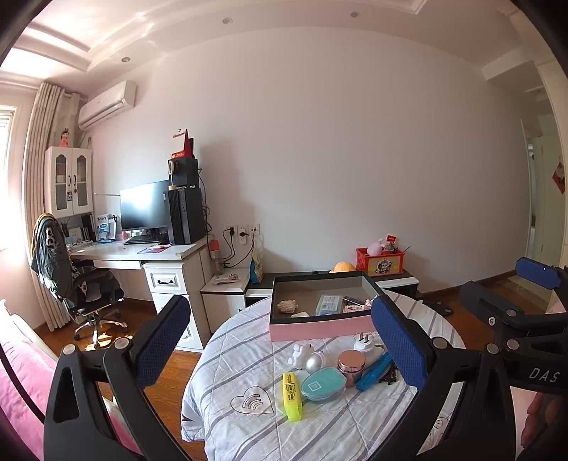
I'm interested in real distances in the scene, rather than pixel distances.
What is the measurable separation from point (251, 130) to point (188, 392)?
1642mm

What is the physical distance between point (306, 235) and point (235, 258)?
0.57 metres

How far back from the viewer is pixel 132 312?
1709 millimetres

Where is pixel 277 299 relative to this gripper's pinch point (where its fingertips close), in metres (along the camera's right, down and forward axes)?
(-0.003, 0.155, 0.474)

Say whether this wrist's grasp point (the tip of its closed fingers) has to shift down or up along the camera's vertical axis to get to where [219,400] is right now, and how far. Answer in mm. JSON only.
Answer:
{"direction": "down", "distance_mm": 235}

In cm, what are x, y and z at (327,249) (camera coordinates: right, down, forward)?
(37.4, 12.4, 165.1)

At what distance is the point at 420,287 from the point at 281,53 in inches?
95.68

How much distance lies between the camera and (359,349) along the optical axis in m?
0.33

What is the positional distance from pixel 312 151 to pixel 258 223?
681 millimetres

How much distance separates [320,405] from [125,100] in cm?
243.0

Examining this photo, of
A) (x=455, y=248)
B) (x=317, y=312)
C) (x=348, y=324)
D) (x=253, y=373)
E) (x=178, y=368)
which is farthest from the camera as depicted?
(x=455, y=248)

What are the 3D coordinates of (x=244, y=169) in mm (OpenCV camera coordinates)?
(-263, -482, 1587)

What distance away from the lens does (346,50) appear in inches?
53.47

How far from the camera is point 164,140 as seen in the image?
1.58 metres

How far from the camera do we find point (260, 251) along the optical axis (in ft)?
5.51

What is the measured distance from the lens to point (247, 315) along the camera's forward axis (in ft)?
1.77

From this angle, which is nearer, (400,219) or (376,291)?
(376,291)

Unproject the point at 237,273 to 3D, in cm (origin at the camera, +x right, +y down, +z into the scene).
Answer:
(-31.1, 29.8, 159.4)

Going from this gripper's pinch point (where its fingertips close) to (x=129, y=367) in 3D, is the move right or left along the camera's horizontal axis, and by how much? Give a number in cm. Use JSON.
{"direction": "left", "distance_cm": 5.2}

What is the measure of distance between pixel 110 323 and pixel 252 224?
5.479 ft

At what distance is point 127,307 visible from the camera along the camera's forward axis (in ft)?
5.86

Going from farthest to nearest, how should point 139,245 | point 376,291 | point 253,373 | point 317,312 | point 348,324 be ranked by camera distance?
point 139,245
point 376,291
point 317,312
point 348,324
point 253,373

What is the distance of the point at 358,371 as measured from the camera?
27.9 cm

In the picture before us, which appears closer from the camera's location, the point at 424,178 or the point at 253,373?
the point at 253,373

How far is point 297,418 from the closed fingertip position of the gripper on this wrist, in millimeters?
247

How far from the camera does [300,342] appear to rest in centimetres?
42.6
